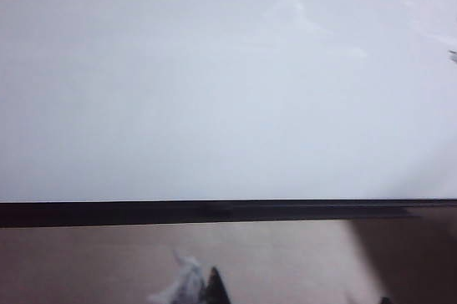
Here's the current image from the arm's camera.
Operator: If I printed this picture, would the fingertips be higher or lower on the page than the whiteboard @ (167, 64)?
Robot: lower
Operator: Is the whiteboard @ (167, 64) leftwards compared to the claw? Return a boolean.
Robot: true
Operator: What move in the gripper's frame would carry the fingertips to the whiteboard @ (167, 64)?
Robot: 7.0 cm to the left, then 5.4 cm down, then 31.8 cm forward
